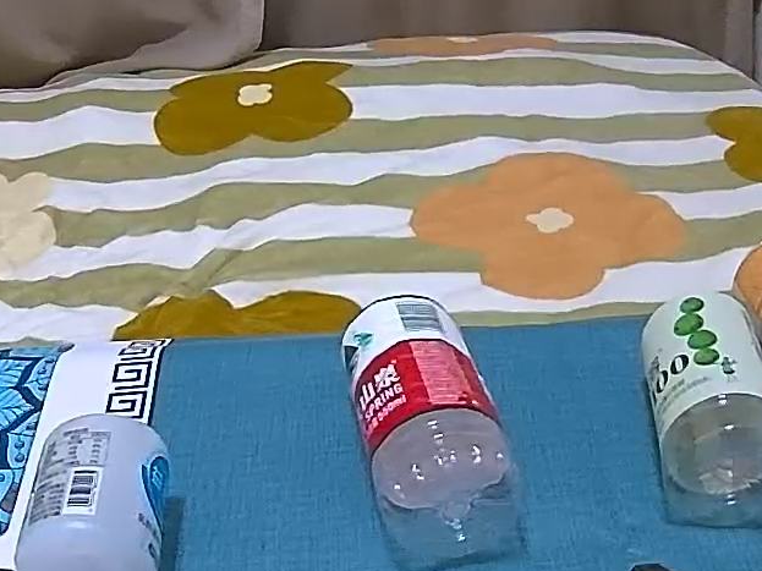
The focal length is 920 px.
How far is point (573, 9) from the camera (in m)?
1.26
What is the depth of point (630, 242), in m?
0.85
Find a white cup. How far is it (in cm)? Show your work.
Pixel: (94, 515)
Opposite edges: (24, 509), (160, 526)
Apparent size = sqrt((160 - 24)**2 + (526 - 509)**2) = 137 px
Real size ~ 5.6 cm
Depth = focal length * real size / apparent size = 920 * 5.6 / 137 = 37.6 cm
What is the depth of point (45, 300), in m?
0.82
